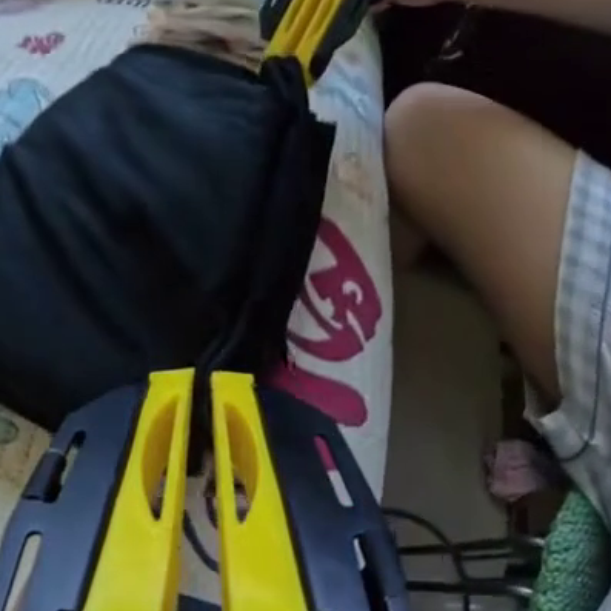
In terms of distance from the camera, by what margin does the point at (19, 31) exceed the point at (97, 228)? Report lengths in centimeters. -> 22
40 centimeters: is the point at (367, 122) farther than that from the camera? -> yes
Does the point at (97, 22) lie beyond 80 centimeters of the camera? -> no
